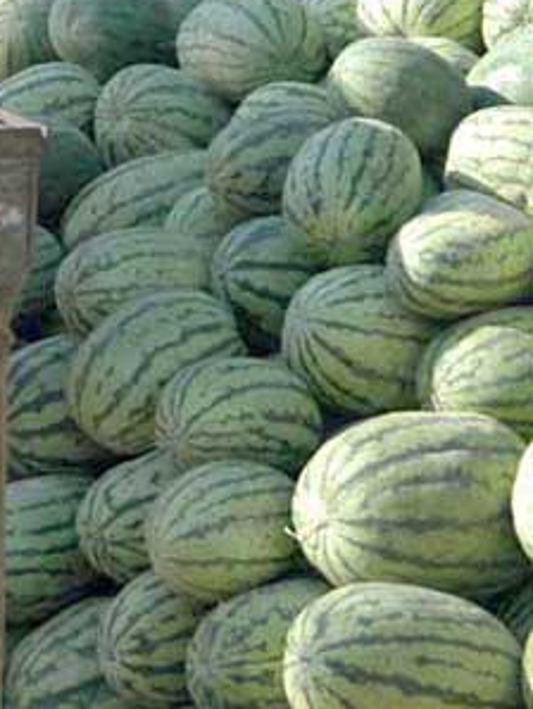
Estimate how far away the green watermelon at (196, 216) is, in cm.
816.8
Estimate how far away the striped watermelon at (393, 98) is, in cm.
801.7
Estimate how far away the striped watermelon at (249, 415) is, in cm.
727.8
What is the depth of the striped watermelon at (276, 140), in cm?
798.5
